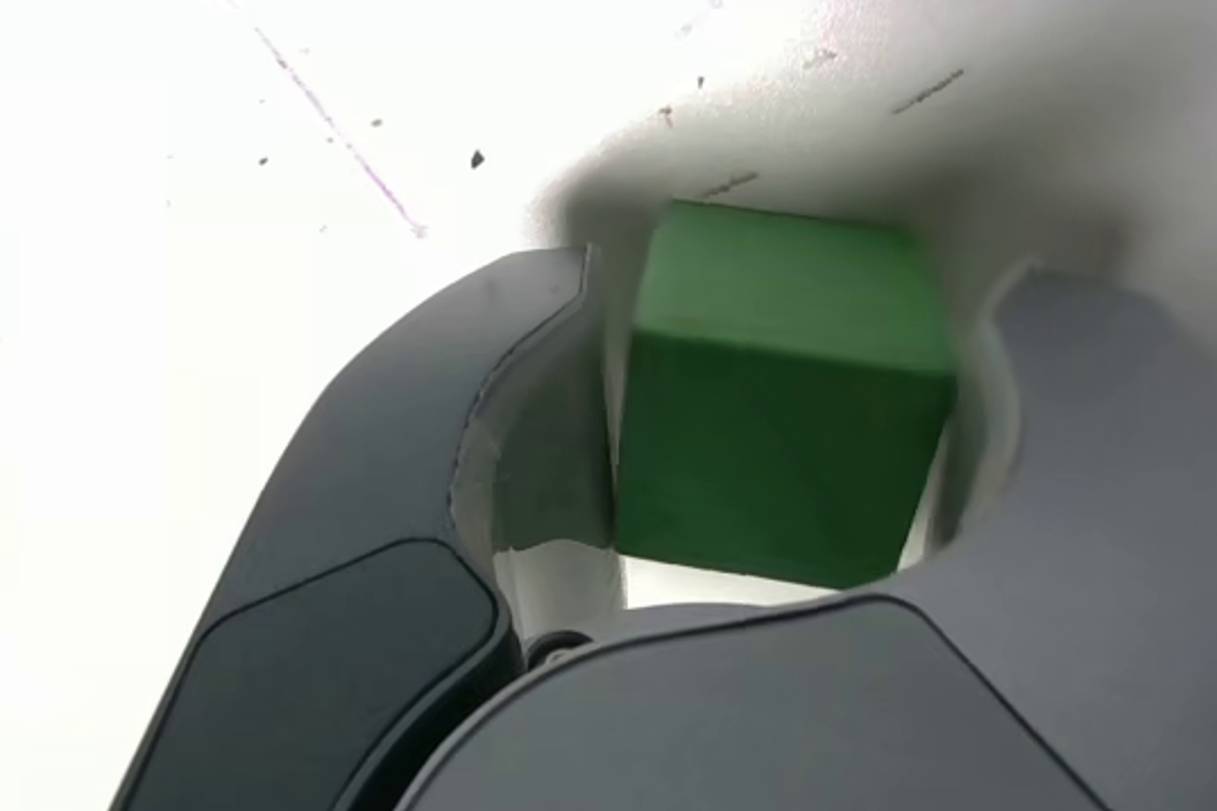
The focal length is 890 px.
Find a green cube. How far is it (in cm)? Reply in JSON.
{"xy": [789, 377], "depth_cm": 10.6}
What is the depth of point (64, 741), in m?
0.28
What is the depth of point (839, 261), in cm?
12.4
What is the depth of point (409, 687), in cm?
6.4
